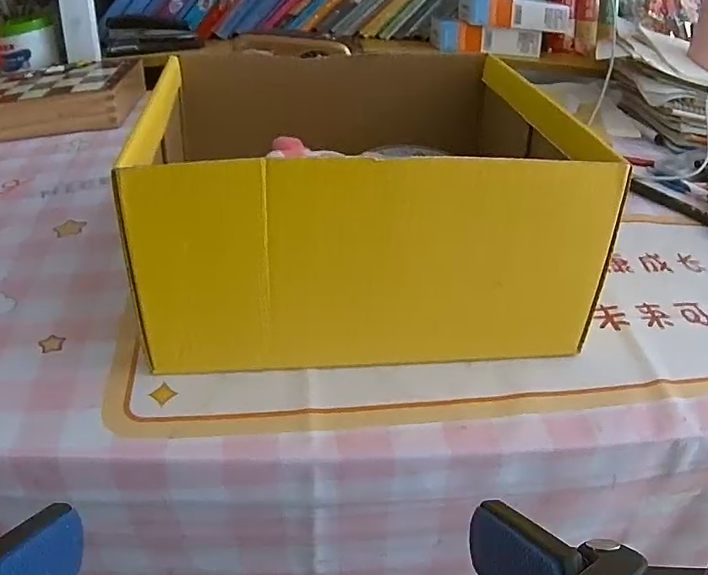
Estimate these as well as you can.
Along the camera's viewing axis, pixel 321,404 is 0.309 meters out.
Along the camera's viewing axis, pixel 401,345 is 0.326 meters out.
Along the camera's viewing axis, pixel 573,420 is 0.309 meters out.
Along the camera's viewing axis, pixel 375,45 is 0.813 meters out.
